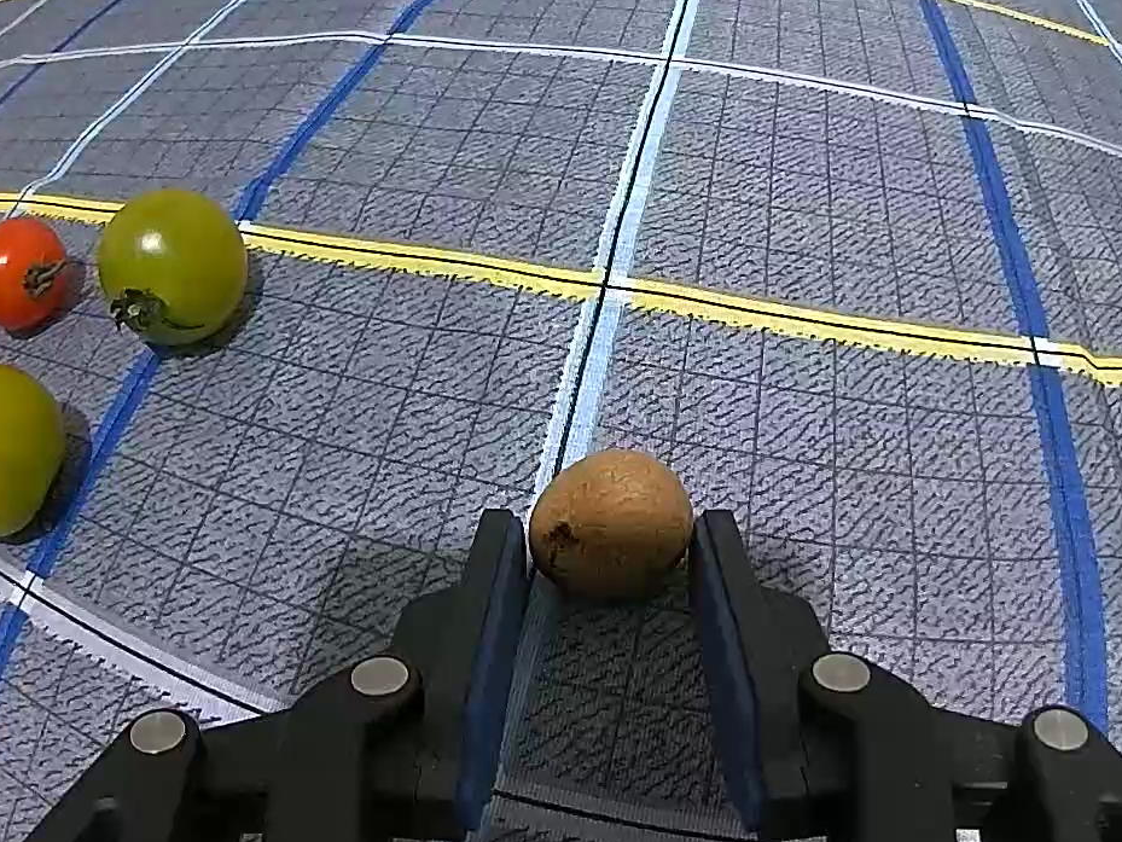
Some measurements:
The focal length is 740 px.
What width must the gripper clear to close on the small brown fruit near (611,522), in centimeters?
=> My estimate is 2.4 centimeters.
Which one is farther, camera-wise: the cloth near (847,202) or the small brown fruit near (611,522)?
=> The cloth is further.
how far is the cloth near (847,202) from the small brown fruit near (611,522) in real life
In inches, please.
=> Around 4.8 inches.
